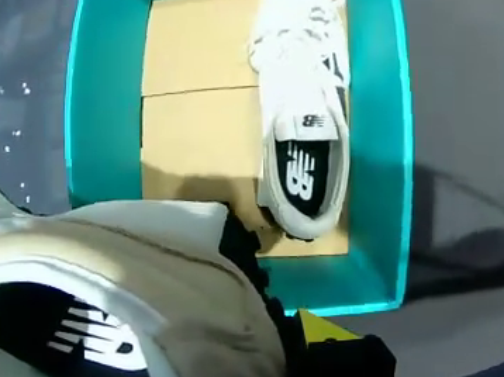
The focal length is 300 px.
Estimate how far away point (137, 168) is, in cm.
33.8
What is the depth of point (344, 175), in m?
0.26
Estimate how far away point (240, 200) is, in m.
0.36
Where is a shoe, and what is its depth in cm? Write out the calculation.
Location: (299, 38)
Edges: (262, 109), (343, 104)
Apparent size = sqrt((343 - 262)^2 + (109 - 104)^2) = 81 px
Physical size: about 7.2 cm
Depth = focal length * physical size / apparent size = 300 * 7.2 / 81 = 26.7 cm
